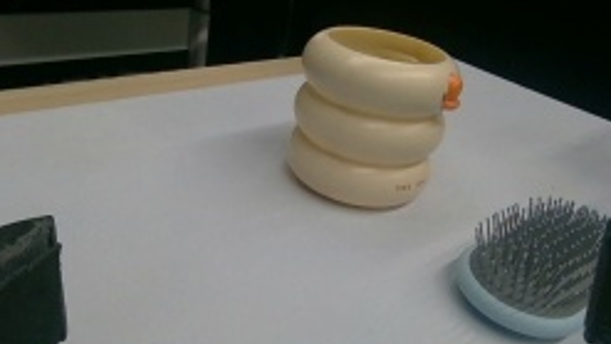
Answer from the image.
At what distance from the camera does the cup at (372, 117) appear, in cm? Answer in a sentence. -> From where the picture was taken, the cup at (372, 117) is about 32.4 cm away.
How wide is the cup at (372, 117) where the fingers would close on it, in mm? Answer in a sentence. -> To grasp the cup at (372, 117), the gripper must open about 95 mm.
